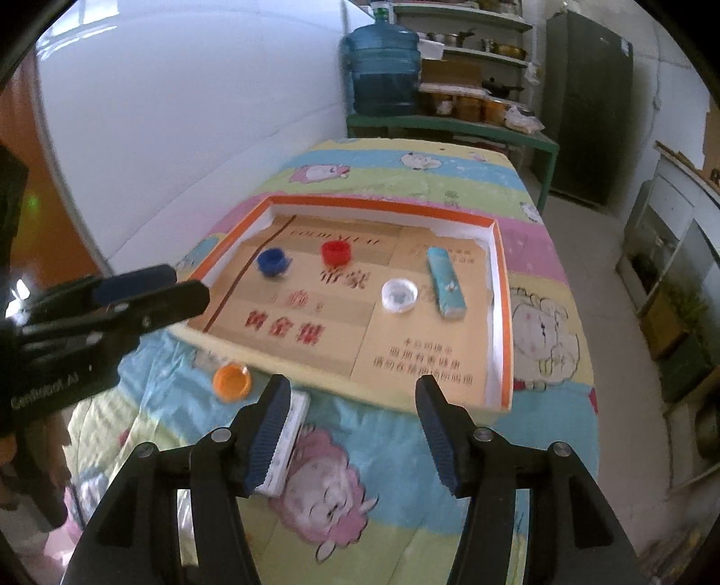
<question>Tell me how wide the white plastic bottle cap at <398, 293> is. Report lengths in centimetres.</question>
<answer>3.1 centimetres</answer>
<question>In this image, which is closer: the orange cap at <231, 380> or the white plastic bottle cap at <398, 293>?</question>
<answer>the orange cap</answer>
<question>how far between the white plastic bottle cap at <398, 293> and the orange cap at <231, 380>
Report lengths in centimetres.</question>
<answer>15.7 centimetres</answer>
